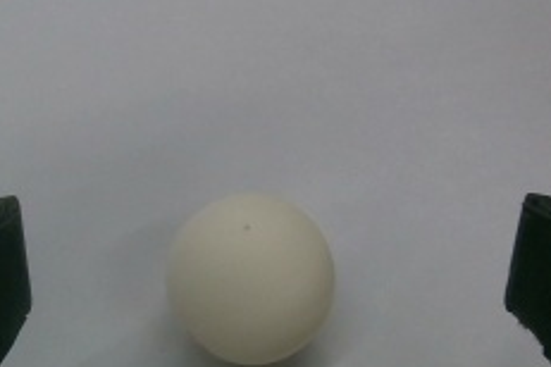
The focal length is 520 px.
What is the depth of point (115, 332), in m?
0.130
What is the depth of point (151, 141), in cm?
17.4
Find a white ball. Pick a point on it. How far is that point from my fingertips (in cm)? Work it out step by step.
Where the fingertips would meet: at (261, 213), depth ≈ 11.2 cm
White ball: at (251, 263), depth ≈ 10.6 cm
Ahead = object depth − fingertip depth = 10.6 − 11.2 = -0.6 cm
Right of the fingertips ≈ -0.3 cm
Down from the fingertips ≈ 1.0 cm
Straight-line distance = √(ahead² + right² + down²) = √((-0.6)² + (-0.3)² + 1.0²) = 1.2 cm
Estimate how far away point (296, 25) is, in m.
0.231
